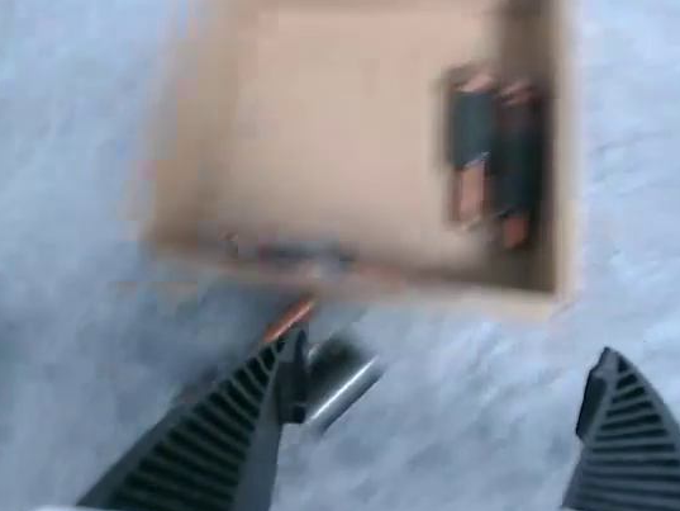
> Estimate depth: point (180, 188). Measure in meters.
0.230 meters
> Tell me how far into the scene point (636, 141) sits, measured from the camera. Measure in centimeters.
23.7 centimeters
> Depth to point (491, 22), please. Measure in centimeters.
26.6 centimeters
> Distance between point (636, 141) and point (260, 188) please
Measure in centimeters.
16.3 centimeters
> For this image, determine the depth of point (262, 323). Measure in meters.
0.241 meters
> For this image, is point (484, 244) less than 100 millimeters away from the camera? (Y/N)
N
